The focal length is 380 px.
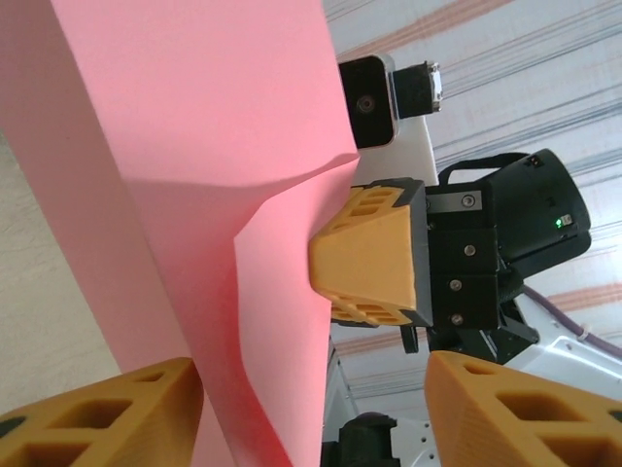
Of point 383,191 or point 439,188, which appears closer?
point 383,191

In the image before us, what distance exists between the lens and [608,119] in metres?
0.570

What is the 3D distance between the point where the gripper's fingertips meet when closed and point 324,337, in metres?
0.023

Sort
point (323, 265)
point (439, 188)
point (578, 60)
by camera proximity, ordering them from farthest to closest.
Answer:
1. point (578, 60)
2. point (439, 188)
3. point (323, 265)

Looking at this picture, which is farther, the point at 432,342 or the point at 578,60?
the point at 578,60

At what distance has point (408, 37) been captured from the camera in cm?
61.3

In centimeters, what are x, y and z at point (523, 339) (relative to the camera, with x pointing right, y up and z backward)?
(15.6, -7.8, -27.1)

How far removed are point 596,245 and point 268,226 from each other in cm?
69.5

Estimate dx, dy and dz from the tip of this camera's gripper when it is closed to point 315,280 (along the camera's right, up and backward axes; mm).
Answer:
(2, 20, -18)

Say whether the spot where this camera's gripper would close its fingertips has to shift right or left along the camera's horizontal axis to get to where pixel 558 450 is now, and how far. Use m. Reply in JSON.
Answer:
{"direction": "right", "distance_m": 0.039}

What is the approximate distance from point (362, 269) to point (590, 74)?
65.3cm

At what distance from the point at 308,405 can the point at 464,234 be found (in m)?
0.102

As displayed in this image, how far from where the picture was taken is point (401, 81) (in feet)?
0.566

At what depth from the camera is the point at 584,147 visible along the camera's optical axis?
0.587 meters

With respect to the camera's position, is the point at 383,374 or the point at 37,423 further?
the point at 383,374

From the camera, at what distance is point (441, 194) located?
0.577 ft

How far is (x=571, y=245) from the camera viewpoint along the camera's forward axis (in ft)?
0.761

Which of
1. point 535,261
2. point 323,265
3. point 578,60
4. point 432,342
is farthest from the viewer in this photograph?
point 578,60

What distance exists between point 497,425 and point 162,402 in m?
0.059

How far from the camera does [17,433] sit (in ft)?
0.198

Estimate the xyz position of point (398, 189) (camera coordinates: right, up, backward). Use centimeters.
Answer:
(3.6, 1.7, -15.0)

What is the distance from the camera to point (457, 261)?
168mm

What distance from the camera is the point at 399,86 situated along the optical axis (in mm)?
173

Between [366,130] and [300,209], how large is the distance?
0.085 m

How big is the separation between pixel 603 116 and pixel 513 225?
0.507 meters

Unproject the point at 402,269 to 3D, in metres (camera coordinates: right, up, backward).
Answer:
(0.030, -0.012, -0.120)

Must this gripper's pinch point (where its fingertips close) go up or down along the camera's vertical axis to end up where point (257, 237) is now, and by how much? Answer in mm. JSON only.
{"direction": "up", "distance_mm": 33}
